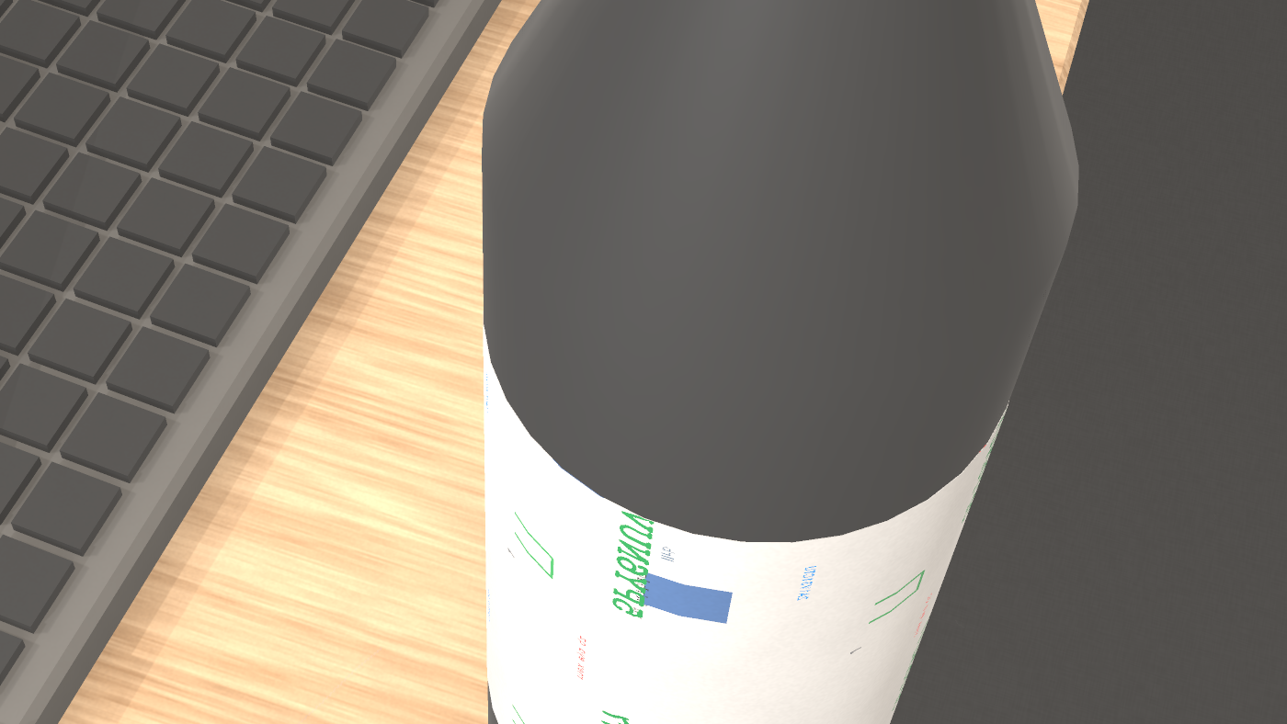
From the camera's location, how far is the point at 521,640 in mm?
321

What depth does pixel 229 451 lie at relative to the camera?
441mm

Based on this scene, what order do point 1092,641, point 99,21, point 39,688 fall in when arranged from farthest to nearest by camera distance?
point 1092,641 → point 99,21 → point 39,688

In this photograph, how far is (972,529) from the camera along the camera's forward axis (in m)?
1.231

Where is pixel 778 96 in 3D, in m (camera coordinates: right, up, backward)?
(0.014, 0.028, -0.214)

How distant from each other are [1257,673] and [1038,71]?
3.371ft

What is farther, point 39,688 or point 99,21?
point 99,21

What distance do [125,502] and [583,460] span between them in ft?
0.606

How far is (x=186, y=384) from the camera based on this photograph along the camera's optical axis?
16.94 inches

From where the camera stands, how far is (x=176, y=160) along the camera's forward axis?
18.34 inches

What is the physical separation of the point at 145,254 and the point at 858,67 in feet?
0.895

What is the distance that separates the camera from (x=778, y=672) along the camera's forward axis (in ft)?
0.966

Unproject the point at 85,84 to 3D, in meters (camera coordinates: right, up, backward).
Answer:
(-0.133, 0.066, -0.478)

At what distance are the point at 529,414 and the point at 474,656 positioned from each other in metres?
0.160

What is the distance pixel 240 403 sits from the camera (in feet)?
1.437

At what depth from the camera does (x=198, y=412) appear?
0.430 metres

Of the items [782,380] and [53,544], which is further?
[53,544]

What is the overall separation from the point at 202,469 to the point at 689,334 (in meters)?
0.223

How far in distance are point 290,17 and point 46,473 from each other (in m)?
0.140

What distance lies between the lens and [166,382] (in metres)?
0.430

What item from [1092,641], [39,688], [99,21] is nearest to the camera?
[39,688]

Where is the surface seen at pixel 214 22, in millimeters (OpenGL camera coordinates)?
(-105, 83, -492)

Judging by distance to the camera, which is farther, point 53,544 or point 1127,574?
point 1127,574
